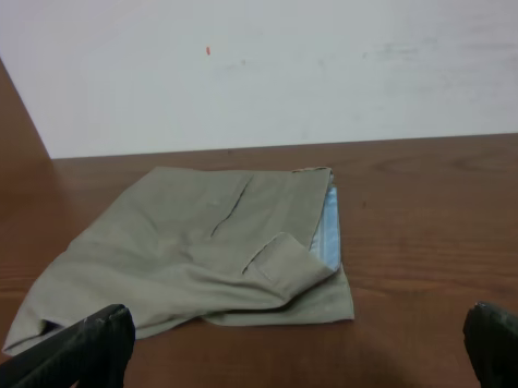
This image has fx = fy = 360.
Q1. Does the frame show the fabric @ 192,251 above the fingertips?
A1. Yes.

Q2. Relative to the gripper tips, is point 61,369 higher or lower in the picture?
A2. Point 61,369 is lower in the picture.

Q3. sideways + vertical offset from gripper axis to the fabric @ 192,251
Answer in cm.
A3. Move the gripper 10.7 cm left and 13.0 cm down.

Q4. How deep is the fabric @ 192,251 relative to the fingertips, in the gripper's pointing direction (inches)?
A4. 8.6 in more.

